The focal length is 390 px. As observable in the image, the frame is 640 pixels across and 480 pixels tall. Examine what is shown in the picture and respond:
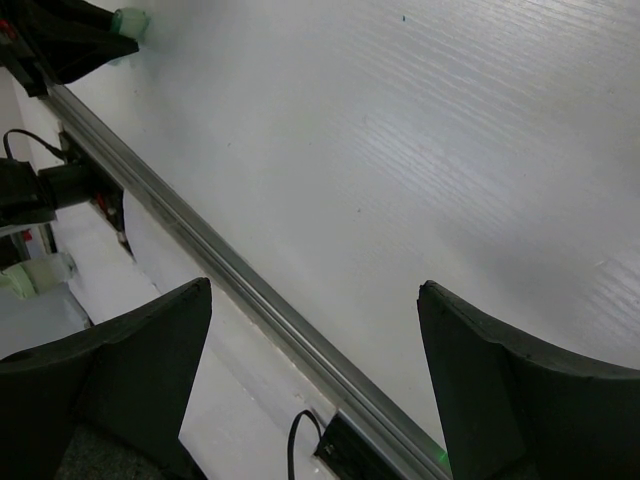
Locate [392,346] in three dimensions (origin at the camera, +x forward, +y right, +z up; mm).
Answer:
(298, 48, -83)

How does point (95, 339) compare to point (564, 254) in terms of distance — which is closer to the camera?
point (95, 339)

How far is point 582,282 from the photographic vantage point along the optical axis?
0.19 m

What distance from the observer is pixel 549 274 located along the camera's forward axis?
0.20 meters

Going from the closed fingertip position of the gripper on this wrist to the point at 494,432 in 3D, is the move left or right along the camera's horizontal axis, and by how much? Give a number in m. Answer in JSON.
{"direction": "right", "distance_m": 0.040}

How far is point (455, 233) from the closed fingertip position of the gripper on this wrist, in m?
0.11

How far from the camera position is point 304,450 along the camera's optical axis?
0.46 m

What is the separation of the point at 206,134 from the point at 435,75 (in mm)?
234

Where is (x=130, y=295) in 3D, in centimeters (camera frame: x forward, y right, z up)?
(71.4, -36.3, -10.7)

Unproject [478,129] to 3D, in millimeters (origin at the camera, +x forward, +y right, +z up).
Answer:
(199, 76, 55)

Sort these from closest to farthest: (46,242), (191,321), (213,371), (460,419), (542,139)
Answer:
(460,419)
(191,321)
(542,139)
(213,371)
(46,242)

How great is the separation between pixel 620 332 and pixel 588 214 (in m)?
0.06

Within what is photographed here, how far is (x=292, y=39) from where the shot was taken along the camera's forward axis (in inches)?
10.13

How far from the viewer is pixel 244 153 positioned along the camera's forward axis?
336 millimetres

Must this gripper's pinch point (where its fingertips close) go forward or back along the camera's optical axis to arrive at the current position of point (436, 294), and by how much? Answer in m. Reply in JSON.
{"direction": "back", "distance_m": 0.024}

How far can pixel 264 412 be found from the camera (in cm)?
49.8

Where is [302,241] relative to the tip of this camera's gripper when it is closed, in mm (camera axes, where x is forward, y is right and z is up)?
(177, -16, 15)

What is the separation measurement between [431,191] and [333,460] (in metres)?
0.32

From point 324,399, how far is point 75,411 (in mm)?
339

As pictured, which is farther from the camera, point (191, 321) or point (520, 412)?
point (191, 321)

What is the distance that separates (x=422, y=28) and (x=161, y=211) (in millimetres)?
405

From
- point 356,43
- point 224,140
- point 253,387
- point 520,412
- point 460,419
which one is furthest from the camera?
point 253,387

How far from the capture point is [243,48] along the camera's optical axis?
0.29 m

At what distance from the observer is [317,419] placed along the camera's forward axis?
1.332 ft

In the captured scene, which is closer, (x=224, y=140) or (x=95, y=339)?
(x=95, y=339)

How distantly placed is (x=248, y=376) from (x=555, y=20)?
18.15 inches

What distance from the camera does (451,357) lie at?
0.355 ft
